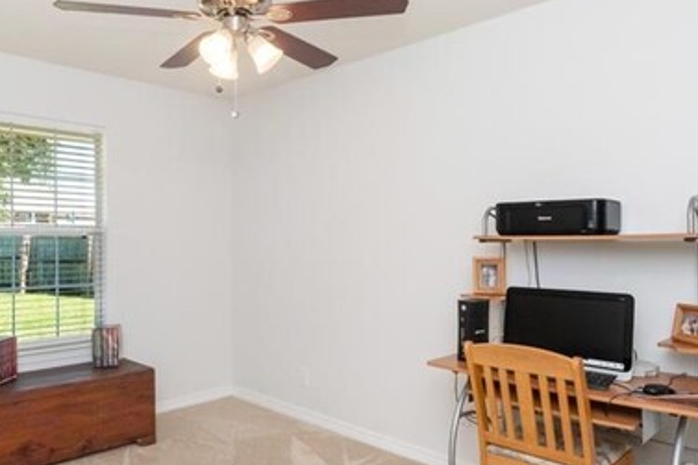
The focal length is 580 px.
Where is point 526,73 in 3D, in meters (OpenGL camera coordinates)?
(0.86, 0.78, -3.10)

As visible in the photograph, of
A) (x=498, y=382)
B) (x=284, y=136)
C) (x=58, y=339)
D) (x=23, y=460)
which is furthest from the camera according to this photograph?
(x=284, y=136)

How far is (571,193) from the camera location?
2950 mm

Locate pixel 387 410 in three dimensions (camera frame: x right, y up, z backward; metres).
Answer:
(0.23, -1.10, -3.62)

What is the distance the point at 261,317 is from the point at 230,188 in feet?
3.58

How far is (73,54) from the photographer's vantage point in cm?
343

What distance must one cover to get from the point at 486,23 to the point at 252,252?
2.31 meters

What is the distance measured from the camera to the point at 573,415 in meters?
2.40

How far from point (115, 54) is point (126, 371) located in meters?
1.96

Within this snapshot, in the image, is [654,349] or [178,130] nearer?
[654,349]

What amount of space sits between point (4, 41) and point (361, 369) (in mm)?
2912

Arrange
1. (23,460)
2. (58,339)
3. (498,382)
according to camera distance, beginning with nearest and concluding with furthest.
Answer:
(498,382) → (23,460) → (58,339)

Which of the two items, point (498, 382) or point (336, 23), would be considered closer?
point (498, 382)

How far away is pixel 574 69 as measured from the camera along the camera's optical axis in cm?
295

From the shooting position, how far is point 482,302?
9.66 feet

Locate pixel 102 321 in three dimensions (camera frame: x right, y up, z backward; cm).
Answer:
(-173, -62, -386)

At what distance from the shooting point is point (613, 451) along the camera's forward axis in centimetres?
239

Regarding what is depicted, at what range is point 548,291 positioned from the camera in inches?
108

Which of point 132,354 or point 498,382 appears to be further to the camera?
point 132,354

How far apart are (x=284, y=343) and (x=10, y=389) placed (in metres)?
1.92

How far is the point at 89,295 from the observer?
3829 mm

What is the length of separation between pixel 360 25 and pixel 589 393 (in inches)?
83.3

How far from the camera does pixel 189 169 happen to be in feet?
14.4
